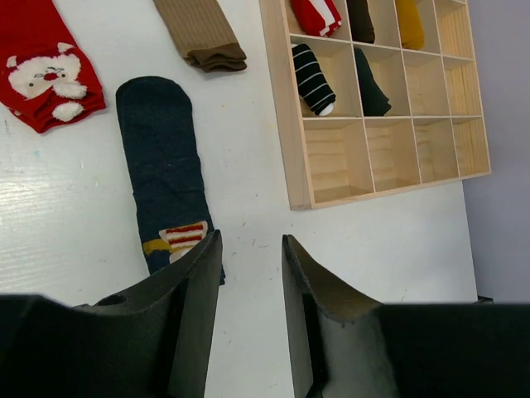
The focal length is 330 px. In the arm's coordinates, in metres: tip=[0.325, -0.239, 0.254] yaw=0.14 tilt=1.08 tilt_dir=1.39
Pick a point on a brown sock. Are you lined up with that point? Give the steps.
Brown sock: at (203, 36)
Where the gripper would land, going straight down: (149, 237)
Gap right in the picture ≈ 0.047 m
Gap up in the picture ≈ 0.240 m
Picture right, in the arm's axes = (cos(yaw), sin(yaw)) = (cos(0.14), sin(0.14)) = (0.990, 0.140)
Picture up, in the arm's axes = (-sin(yaw), cos(yaw)) = (-0.140, 0.990)
Move = gap right × picture right + gap up × picture up = 0.047 × (0.990, 0.140) + 0.240 × (-0.140, 0.990) = (0.013, 0.244) m
New position = tip + move = (0.325, -0.239) + (0.013, 0.244) = (0.338, 0.005) m
Length of the move = √(0.013² + 0.244²) = 0.244 m
Lined up (within 0.02 m)? 0.244 ≥ 0.02, so no
